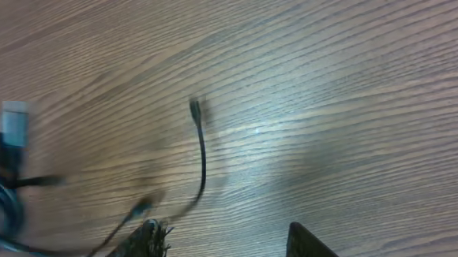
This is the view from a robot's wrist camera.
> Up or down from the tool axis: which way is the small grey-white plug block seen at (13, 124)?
Move the gripper down.
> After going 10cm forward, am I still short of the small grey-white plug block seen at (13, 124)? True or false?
True
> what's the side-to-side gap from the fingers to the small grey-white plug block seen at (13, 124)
32.8cm left or so.
